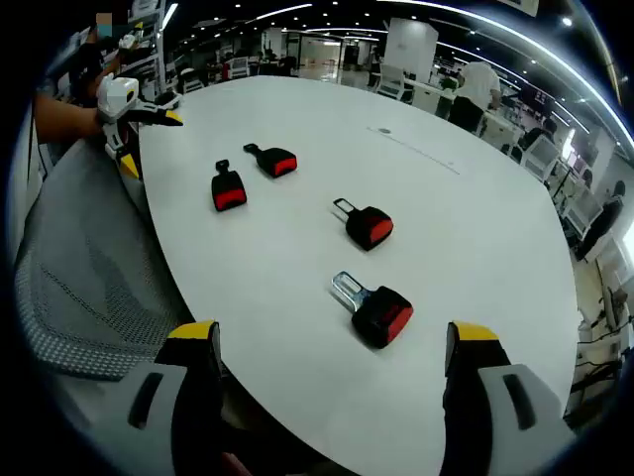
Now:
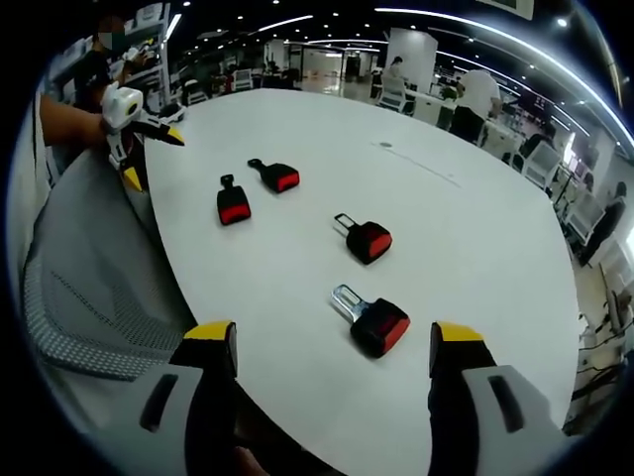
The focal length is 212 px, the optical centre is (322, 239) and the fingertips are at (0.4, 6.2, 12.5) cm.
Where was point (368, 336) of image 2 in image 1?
[370, 326]
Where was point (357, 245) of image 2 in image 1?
[357, 231]
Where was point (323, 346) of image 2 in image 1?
[322, 337]
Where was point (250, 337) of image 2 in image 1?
[245, 327]
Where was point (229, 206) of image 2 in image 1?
[224, 192]
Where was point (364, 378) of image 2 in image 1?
[365, 370]
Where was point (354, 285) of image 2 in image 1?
[354, 272]
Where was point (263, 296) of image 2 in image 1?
[258, 284]
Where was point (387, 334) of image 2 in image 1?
[390, 324]
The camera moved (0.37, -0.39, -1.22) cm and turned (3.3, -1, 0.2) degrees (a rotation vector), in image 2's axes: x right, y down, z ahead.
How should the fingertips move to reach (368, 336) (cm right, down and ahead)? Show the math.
Same point in image 1: (370, 326)
Lens distortion: small
Corrected for the turn = (370, 326) rotated by (-3.3, 1, -0.2) degrees = (376, 341)
Shift in x = 376 - 368 = 8 px, too small to triangulate
Estimated depth: about 19.3 cm
Right of the camera: about 4.5 cm
Down from the camera: about 9.7 cm
From the fingertips = (right, down, depth) - fingertips = (4.5, 9.7, 19.3) - (0.4, 6.2, 12.5) = (4.1, 3.5, 6.8) cm
Between the fingers? no
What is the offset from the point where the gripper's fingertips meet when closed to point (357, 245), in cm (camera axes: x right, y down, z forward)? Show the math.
Same point in image 1: (357, 231)
Lens distortion: small
Corrected for the turn = (357, 231) rotated by (-3.3, 1, -0.2) degrees = (361, 243)
Shift in x = 361 - 357 = 4 px, too small to triangulate
Estimated depth: about 28.0 cm
Right of the camera = (x - centre x) * depth / focal length = (357 - 322) * 28.0 / 212 = 4.6 cm
Down from the camera = (y - centre y) * depth / focal length = (245 - 239) * 28.0 / 212 = 0.8 cm
From the fingertips = (right, down, depth) - fingertips = (4.6, 0.8, 28.0) - (0.4, 6.2, 12.5) = (4.2, -5.4, 15.5) cm
Between the fingers? no
